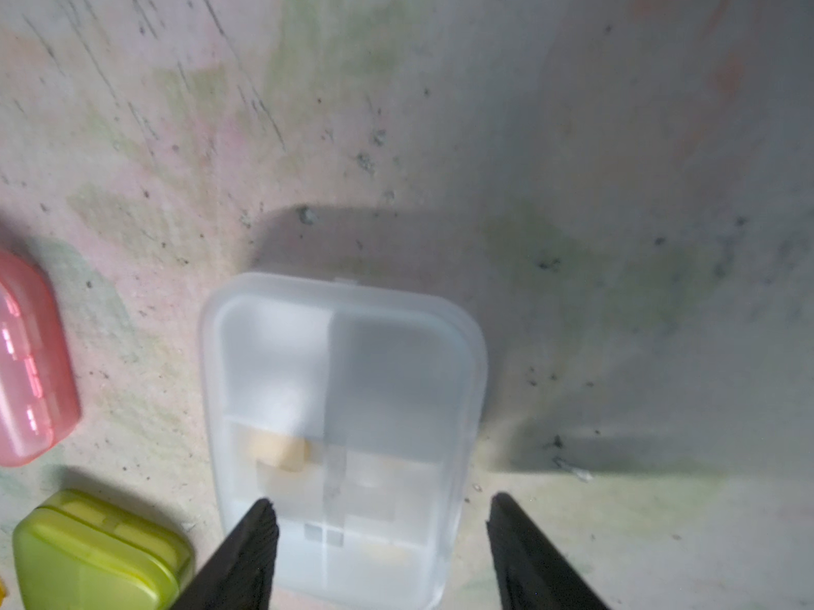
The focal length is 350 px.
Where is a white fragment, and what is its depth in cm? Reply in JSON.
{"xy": [582, 473], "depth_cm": 10.1}
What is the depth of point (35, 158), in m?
0.10
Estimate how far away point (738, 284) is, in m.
0.08
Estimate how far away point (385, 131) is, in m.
0.08
